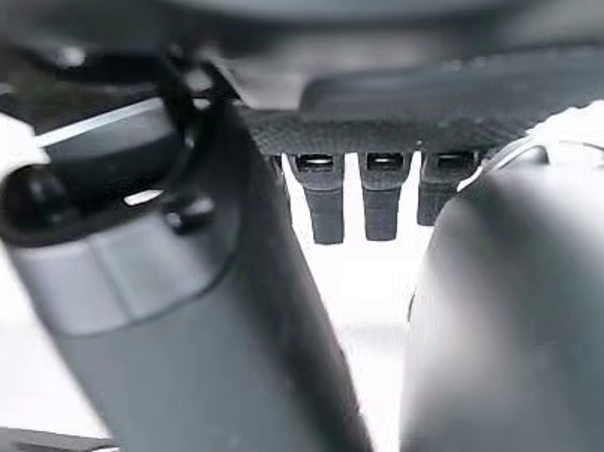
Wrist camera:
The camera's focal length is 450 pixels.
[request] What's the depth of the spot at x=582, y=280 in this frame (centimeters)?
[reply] 8.8
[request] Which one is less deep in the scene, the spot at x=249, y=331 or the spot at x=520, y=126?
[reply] spot at x=249, y=331
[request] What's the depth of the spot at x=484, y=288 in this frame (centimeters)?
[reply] 9.8
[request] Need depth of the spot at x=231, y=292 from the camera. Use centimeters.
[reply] 5.7
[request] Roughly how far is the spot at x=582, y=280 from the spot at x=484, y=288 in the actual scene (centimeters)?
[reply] 2.0
